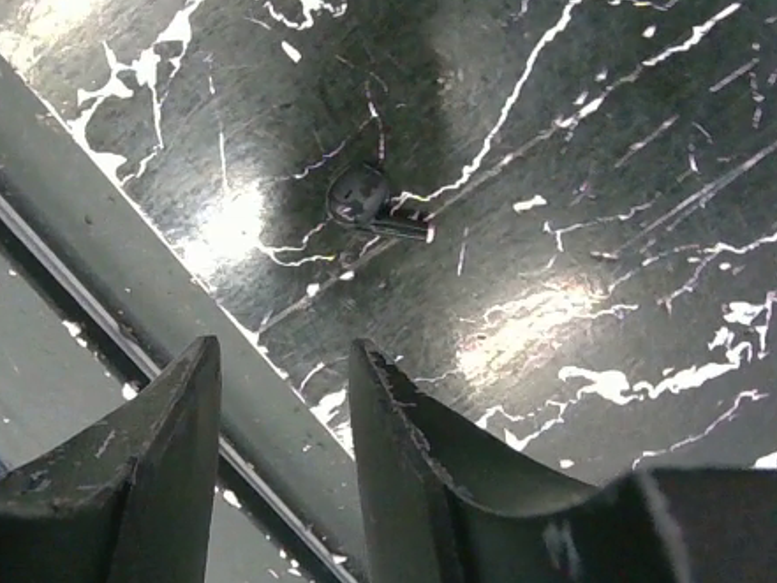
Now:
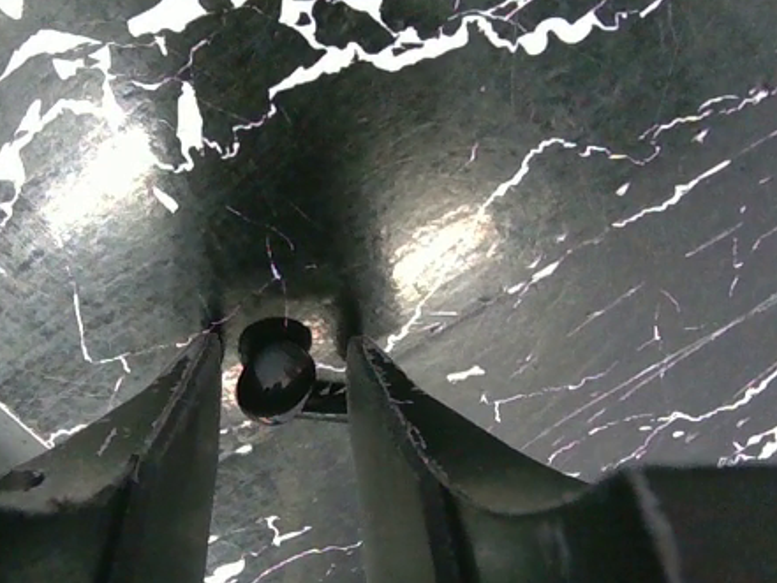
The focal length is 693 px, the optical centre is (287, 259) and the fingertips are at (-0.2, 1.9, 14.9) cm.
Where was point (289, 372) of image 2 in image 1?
[383, 199]
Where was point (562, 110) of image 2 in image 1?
out of view
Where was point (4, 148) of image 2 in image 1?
[177, 14]
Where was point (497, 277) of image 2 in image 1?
[551, 112]
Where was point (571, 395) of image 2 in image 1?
[623, 225]
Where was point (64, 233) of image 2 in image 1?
[216, 81]
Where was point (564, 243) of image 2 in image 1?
[605, 81]
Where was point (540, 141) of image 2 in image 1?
out of view
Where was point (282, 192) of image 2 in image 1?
[378, 43]
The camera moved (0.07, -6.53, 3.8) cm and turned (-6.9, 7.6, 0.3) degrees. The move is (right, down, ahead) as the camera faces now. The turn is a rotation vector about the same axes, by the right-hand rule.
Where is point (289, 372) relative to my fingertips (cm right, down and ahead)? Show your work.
Match in image 1: (383, 199)
Lens distortion: small
Without the rotation = (383, 199) rotated by (6.9, -7.6, -0.3) degrees = (291, 114)
Disparity in y = 114 - 372 = -258 px
Pixels from centre = 114 - 259 = -145 px
Depth = (focal length · move down - pixels from centre · move ahead) / disparity = (693 · (-6.53) - (-145) · 3.8) / (-258) = (-4525.29 - (-551)) / (-258) = -3974.29 / (-258) = 15.4 cm
Right of the camera = (x - centre x) · depth / focal length = (289 - 287) · 15.4 / 693 = 0.0 cm
Down from the camera = (y - centre y) · depth / focal length = (372 - 259) · 15.4 / 693 = 2.5 cm
Offset = (right, down, depth) - fingertips = (0.0, 2.5, 15.4) - (-0.2, 1.9, 14.9) = (0.2, 0.6, 0.5) cm
Between the fingers? yes
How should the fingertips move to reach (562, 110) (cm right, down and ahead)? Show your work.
Match in image 1: out of view, so can't triangulate
Depth by eye ≈ 13.1 cm
Right of the camera = (x - centre x) · depth / focal length = (562 - 287) · 13.1 / 693 = 5.2 cm
Down from the camera = (y - centre y) · depth / focal length = (110 - 259) · 13.1 / 693 = -2.8 cm
Offset = (right, down, depth) - fingertips = (5.2, -2.8, 13.1) - (-0.2, 1.9, 14.9) = (5.4, -4.7, -1.8) cm
Between the fingers? no
